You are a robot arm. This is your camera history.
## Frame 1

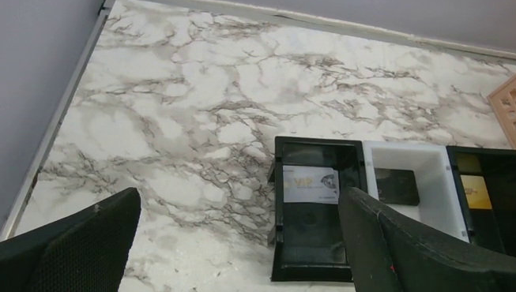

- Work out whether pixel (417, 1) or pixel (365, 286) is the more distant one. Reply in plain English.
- Pixel (417, 1) is deeper.
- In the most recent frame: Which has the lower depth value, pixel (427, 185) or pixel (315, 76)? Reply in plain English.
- Pixel (427, 185), I think.
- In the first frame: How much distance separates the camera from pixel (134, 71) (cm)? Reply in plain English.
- About 57.3 cm from the camera.
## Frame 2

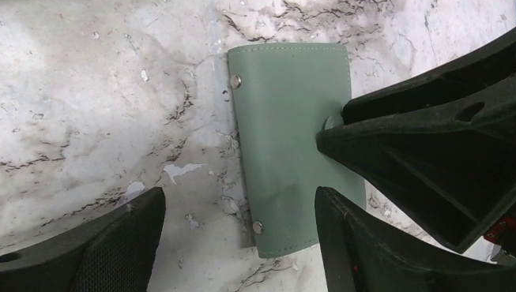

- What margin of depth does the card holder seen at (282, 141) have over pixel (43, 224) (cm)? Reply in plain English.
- About 4.6 cm further away.
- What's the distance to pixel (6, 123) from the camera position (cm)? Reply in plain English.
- Estimated at 12.0 cm.
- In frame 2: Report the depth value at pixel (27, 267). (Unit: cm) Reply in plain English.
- About 6.2 cm from the camera.
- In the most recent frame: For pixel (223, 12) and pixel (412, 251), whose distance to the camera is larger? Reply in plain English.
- It would be pixel (223, 12).
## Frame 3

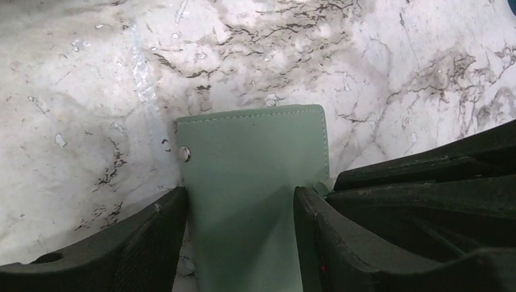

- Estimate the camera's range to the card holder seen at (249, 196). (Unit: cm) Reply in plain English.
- The card holder seen at (249, 196) sits about 15.4 cm away.
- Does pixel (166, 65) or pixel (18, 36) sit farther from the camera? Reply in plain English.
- Pixel (166, 65) is further away.
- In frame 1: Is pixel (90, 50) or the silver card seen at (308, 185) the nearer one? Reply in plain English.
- It's the silver card seen at (308, 185).
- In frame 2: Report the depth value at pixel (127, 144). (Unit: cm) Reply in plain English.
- 14.4 cm from the camera.
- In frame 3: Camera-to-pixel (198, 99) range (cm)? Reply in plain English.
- Approximately 15.7 cm.
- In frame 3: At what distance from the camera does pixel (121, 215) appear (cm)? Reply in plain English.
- 13.8 cm from the camera.
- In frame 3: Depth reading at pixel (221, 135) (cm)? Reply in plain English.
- Close to 14.6 cm.
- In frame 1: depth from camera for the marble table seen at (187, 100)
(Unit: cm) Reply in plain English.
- The depth is 55.8 cm.
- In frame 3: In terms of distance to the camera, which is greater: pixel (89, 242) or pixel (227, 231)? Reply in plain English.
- I'd go with pixel (227, 231).
